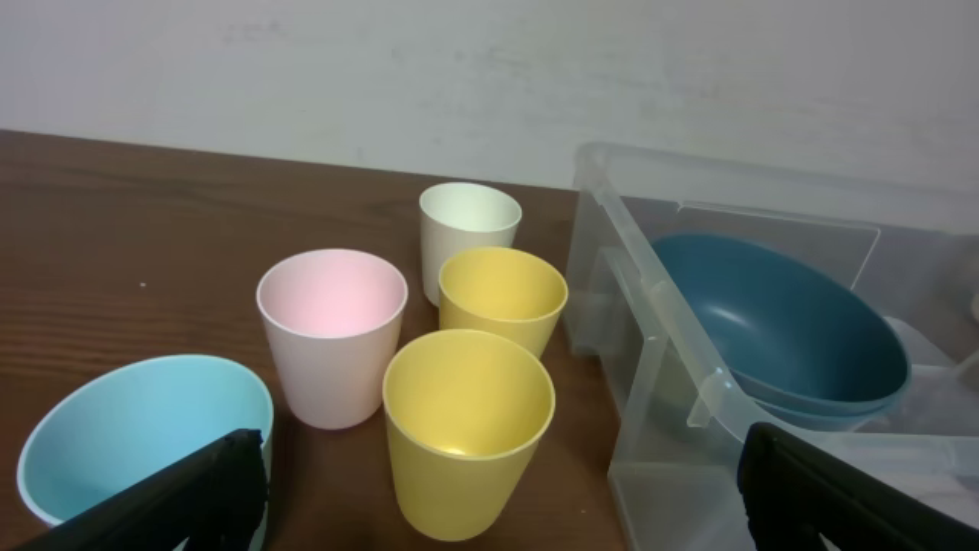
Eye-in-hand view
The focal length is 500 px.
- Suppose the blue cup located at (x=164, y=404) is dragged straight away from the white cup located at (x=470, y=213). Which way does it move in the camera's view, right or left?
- left
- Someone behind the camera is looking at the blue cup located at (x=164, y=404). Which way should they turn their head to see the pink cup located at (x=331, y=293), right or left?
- right
